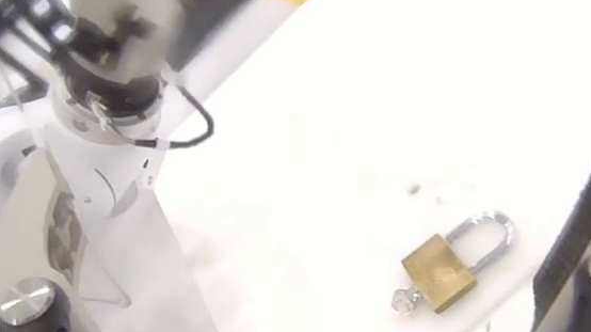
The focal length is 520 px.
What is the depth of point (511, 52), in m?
0.435
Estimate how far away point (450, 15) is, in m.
0.509
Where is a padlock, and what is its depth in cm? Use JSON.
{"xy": [442, 278], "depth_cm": 34.0}
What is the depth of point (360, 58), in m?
0.550
